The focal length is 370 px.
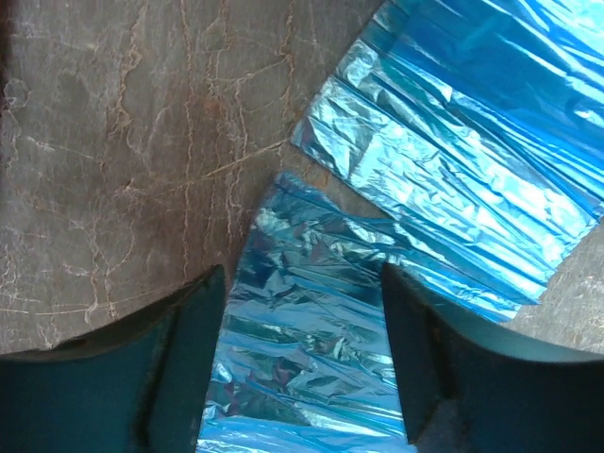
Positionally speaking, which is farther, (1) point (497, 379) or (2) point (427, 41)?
(2) point (427, 41)

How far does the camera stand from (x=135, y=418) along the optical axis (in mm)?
75

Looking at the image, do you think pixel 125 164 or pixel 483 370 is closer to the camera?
pixel 483 370

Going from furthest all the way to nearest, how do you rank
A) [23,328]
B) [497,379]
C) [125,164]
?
[23,328], [125,164], [497,379]

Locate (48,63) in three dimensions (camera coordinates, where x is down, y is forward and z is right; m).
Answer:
(-0.064, 0.143, -0.102)

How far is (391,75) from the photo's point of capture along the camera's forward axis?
13.4cm

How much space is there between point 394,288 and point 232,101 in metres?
0.09

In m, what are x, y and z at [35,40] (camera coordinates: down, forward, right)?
(-0.072, 0.142, -0.105)

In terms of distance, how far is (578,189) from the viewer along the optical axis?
0.453ft

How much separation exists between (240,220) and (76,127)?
2.99 inches

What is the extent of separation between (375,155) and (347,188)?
16 millimetres

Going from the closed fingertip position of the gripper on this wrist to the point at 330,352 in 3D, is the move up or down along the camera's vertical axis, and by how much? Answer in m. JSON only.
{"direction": "down", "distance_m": 0.034}

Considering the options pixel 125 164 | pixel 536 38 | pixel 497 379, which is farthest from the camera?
pixel 125 164

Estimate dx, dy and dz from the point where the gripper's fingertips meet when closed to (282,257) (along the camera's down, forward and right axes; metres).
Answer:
(-0.008, 0.000, -0.008)

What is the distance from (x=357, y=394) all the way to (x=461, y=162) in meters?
0.11

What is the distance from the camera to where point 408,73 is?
0.13 metres

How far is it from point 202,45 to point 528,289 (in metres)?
0.16

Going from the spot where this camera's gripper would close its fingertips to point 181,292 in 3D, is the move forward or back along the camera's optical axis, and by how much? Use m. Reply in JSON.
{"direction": "back", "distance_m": 0.035}

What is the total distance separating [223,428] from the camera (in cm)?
17.0

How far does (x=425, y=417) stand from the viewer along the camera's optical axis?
102 millimetres

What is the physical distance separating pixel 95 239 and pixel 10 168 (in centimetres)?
4.5

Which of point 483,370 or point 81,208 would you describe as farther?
point 81,208

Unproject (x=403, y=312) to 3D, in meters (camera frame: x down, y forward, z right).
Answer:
(0.028, 0.123, 0.032)

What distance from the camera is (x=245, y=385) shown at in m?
0.16

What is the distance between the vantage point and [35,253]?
16.3 centimetres

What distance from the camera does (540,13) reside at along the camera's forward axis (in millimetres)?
126

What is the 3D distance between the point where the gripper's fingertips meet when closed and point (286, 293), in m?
0.01
